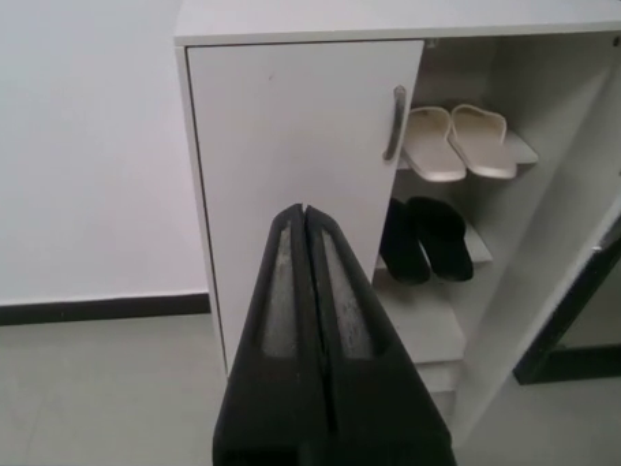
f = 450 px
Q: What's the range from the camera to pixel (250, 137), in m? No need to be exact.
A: 0.48m
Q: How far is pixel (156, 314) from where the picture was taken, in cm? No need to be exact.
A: 104cm
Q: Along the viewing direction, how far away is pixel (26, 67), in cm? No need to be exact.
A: 64cm
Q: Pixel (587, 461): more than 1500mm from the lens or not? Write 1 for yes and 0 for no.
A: 0
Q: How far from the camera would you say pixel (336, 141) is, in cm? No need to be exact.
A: 51cm
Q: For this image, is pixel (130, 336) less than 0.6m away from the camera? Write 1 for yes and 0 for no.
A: 0
